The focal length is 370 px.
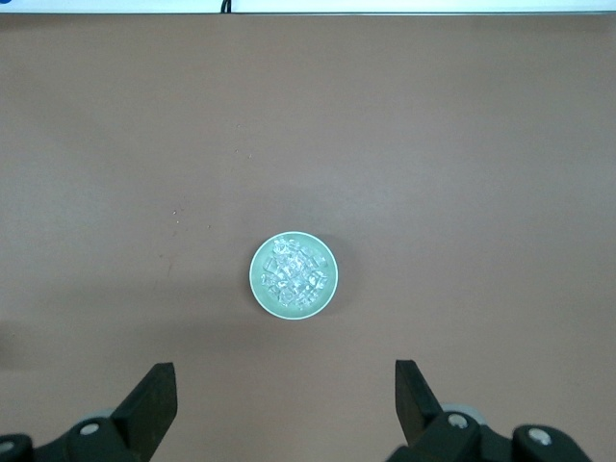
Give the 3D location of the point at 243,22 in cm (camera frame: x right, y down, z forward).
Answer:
(-11.1, -35.3, 62.1)

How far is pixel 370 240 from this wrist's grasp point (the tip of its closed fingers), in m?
0.476

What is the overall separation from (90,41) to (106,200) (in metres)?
0.267

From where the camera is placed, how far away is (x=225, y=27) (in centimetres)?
62.1

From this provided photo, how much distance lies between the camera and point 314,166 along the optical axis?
2.044 ft

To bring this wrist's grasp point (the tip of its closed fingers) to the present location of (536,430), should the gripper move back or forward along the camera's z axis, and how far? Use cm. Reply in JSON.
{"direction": "back", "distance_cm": 6.7}

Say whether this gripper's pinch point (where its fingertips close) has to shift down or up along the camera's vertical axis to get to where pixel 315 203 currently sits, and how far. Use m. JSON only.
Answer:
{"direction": "up", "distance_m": 0.108}

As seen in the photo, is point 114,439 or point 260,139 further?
point 260,139

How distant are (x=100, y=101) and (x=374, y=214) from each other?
495 millimetres

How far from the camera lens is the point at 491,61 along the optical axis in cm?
62.8

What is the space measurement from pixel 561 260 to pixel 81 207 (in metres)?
0.816

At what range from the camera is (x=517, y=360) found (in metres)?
0.631

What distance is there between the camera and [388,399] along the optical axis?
24.66 inches

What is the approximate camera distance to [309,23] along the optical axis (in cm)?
62.4

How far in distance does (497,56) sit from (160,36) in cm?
57.0

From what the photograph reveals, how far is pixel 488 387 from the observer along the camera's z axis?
63.0cm

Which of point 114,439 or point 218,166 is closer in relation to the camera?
point 114,439

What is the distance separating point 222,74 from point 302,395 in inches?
21.81

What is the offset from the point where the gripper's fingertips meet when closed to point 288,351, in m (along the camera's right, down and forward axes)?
(-0.026, 0.140, 0.459)

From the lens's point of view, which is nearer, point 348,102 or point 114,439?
point 114,439

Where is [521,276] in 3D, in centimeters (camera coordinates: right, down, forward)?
(35.9, 7.5, 63.0)

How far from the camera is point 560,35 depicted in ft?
2.069

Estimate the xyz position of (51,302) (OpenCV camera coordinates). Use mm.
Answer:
(-431, 117, 615)

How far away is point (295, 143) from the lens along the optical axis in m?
0.622

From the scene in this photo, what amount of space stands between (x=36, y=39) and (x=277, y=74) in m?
0.405
